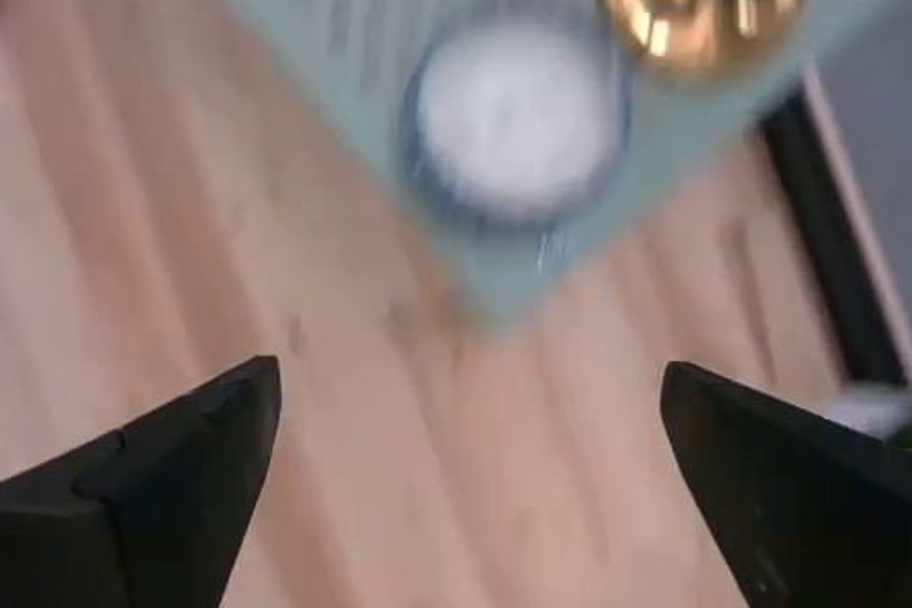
- fingertips to the blue-and-white candle cup at (516, 107), forward component along the approach axis only? [cm] Reply in plain English.
- Around 6.4cm to go.
- In the gripper's frame of reference, is the blue-and-white candle cup at (516, 107) up or down from the jaws' axis, and how much? [cm] Reply in plain English.
- About 4.4cm up.
- Is the blue-and-white candle cup at (516, 107) left or right of the robot hand? Reply in plain English.
- Should be right.
